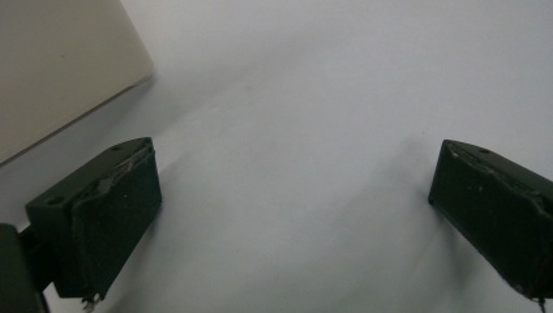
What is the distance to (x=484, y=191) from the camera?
0.068 m

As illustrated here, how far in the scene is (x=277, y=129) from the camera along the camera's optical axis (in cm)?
10.6

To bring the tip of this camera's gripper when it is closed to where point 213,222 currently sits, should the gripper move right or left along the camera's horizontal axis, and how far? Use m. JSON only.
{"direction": "left", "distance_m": 0.030}

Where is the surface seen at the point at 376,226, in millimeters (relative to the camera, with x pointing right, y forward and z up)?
(33, 93, -23)

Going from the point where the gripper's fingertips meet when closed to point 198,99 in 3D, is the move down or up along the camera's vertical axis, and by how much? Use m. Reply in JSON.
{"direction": "up", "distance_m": 0.030}

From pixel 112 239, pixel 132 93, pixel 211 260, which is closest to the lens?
pixel 112 239

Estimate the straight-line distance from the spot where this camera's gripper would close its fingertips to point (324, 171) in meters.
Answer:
0.015

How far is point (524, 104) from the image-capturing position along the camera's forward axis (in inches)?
4.55

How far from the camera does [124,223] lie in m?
0.068

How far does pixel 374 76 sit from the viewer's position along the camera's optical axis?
0.389 ft

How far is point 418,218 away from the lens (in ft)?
0.311

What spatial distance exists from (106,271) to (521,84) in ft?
0.536

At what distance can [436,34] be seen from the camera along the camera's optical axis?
0.130m

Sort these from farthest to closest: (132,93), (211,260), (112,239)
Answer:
(132,93), (211,260), (112,239)

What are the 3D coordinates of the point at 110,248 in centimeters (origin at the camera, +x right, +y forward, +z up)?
(-3.7, 6.3, -2.1)

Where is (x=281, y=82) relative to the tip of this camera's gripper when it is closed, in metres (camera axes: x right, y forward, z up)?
(-0.008, 0.002, 0.038)

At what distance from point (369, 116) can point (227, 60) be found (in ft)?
0.206

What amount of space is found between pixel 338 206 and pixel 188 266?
0.169ft

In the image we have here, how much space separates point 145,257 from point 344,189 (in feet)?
0.223

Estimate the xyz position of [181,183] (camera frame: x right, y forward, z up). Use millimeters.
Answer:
(-32, 97, -9)

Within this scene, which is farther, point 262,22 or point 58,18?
point 262,22

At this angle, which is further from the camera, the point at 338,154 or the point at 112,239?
the point at 338,154

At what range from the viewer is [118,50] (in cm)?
9.8

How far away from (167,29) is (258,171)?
7.9 centimetres

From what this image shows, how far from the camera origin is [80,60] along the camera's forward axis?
3.49 inches

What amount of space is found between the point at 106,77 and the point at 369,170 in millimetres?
99

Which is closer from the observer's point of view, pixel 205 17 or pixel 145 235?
pixel 145 235
